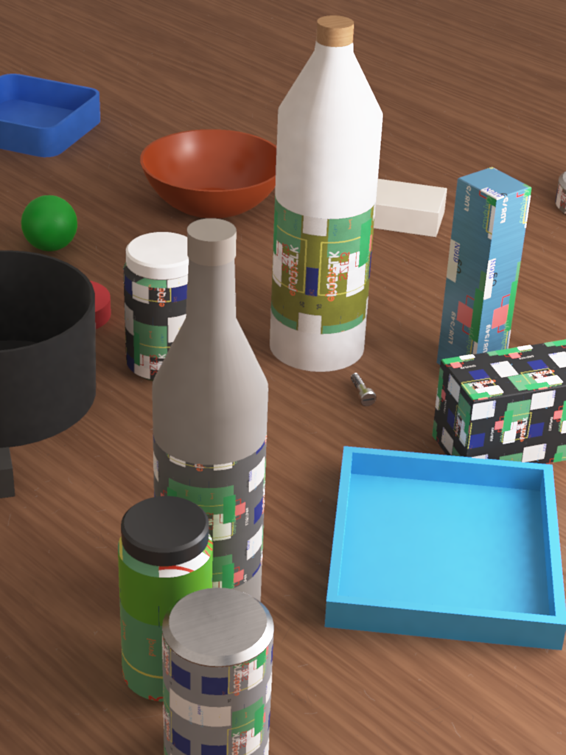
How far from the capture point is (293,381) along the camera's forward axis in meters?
1.274

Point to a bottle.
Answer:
(214, 413)

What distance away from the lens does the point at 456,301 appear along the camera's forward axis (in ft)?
4.122

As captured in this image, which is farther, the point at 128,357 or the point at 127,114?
the point at 127,114

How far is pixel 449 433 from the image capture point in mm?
1174

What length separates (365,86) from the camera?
1.173m

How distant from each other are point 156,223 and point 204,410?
0.651 meters

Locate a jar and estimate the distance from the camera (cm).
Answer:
[158,580], 88.2 cm

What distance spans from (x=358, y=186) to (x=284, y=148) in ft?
0.231

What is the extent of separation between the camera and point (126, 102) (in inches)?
70.35

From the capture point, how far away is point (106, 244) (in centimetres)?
147.5

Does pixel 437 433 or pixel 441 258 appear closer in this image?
pixel 437 433

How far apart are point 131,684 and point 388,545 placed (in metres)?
0.242

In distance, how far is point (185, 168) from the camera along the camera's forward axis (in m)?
1.588

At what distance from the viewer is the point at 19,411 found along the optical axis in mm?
1160

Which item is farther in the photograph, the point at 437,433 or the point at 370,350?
the point at 370,350

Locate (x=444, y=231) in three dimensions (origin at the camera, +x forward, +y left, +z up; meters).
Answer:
(1.525, -0.174, 0.156)

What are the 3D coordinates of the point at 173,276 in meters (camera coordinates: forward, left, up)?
(1.205, 0.093, 0.086)

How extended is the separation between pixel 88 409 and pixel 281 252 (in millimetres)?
217
